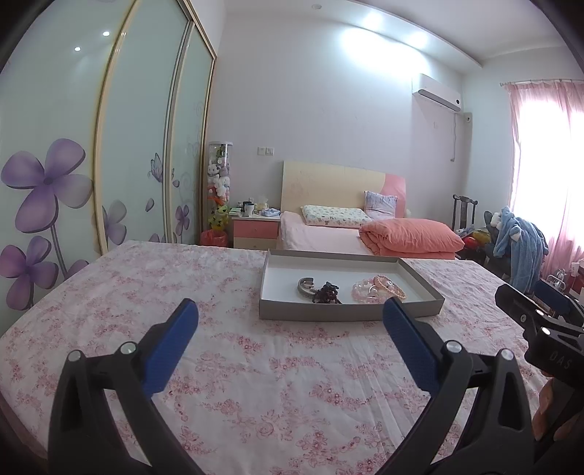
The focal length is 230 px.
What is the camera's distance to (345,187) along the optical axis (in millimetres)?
2361

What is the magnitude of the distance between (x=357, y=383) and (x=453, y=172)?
3396 mm

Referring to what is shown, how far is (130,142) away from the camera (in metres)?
0.91

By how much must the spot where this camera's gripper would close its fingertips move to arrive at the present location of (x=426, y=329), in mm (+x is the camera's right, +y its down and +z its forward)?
(56, 2, -56)

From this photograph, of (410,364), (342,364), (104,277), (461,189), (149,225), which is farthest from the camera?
(461,189)

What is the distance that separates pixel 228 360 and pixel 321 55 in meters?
2.87

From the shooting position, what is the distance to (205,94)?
1886 mm

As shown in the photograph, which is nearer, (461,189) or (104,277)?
(104,277)

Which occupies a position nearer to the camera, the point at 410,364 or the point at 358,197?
the point at 410,364

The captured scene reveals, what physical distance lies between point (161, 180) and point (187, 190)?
490 millimetres

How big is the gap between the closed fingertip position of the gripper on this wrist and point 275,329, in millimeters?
188

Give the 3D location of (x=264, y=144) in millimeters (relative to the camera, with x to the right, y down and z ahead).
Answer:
(-284, -996, 2223)

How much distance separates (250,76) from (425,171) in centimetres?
242.6

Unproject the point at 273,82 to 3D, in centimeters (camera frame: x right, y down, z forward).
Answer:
(-19.7, -170.0, 201.9)

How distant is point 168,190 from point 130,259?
1206 millimetres

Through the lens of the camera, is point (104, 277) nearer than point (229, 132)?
Yes

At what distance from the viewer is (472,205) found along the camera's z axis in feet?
7.18

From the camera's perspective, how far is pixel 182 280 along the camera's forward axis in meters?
0.39

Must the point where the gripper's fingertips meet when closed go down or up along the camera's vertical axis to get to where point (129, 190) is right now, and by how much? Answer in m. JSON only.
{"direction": "up", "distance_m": 0.303}

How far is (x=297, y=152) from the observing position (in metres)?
2.28

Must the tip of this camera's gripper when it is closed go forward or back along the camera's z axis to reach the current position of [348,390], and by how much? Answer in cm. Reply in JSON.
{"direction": "forward", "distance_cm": 6.7}

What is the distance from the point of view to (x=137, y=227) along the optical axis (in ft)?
3.62

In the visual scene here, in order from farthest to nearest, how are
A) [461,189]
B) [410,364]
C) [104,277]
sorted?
[461,189], [104,277], [410,364]

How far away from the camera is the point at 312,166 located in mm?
2283

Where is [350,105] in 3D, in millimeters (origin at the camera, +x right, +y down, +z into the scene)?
(668, -1509, 2163)

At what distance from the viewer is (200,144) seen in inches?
80.55

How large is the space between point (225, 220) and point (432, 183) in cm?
263.7
